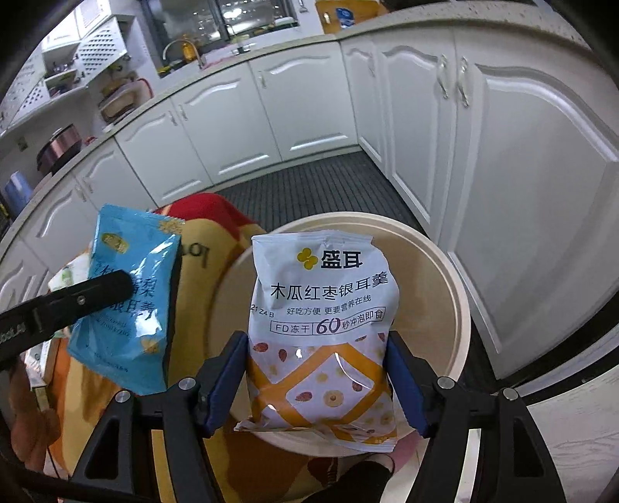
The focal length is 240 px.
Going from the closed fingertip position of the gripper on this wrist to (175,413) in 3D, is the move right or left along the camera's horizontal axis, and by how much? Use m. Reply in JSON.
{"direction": "left", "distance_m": 0.043}

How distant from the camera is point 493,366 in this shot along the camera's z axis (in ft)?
1.415

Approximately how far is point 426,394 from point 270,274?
3.72 inches

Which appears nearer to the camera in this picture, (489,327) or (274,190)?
(489,327)

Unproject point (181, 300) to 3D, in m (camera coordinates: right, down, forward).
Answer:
(-0.110, 0.022, 0.181)

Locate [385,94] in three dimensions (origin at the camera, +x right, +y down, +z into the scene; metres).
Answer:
(0.262, -0.639, 0.634)

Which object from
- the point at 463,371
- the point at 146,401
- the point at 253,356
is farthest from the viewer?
the point at 463,371

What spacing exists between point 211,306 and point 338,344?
6.67 inches

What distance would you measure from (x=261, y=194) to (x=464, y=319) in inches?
47.93

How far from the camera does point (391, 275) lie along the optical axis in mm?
118

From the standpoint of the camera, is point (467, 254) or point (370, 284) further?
point (467, 254)

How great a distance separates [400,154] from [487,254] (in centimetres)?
52.0

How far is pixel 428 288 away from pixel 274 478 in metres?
0.298

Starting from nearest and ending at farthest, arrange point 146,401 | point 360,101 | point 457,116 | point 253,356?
point 146,401
point 253,356
point 457,116
point 360,101

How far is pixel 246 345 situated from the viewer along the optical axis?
108 millimetres

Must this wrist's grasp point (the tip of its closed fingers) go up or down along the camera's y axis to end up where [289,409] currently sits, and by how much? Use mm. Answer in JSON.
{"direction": "down", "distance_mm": 20}

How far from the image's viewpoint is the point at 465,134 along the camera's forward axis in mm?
355

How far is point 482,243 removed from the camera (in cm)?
43.5

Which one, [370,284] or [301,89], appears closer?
[370,284]

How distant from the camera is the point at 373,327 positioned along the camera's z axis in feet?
0.342

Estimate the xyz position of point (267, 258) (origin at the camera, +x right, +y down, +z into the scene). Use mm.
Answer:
(-24, -9, 130)

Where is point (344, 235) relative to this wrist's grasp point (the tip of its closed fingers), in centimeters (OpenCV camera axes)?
(1.9, -6.0, 1.1)

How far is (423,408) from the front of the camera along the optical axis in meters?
0.062

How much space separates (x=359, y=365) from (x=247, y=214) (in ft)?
3.770

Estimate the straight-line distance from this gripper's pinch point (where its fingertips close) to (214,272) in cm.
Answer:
15.2

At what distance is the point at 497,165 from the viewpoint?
0.984ft

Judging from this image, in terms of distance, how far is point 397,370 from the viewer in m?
0.090
